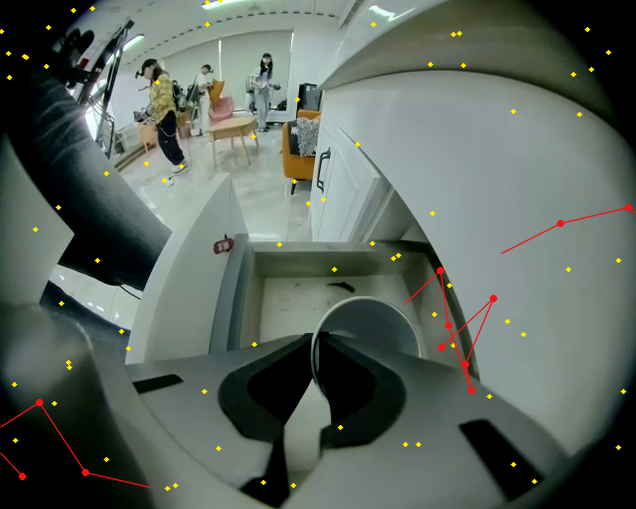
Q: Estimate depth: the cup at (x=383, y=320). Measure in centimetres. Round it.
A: Roughly 12cm.
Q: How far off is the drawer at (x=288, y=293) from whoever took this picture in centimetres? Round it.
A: Roughly 19cm.
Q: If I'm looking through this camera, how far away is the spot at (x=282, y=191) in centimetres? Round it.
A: Roughly 119cm.
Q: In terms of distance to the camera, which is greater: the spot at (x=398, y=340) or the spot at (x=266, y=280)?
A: The spot at (x=266, y=280).
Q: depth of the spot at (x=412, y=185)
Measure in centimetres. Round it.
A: Roughly 8cm.
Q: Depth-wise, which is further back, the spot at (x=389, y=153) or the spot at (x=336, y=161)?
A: The spot at (x=336, y=161).
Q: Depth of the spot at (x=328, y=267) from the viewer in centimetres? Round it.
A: Roughly 19cm.
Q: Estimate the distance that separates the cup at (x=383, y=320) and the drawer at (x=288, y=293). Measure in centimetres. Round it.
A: Roughly 12cm.
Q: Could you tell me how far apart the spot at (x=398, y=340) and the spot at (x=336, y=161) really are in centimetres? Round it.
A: Roughly 33cm.
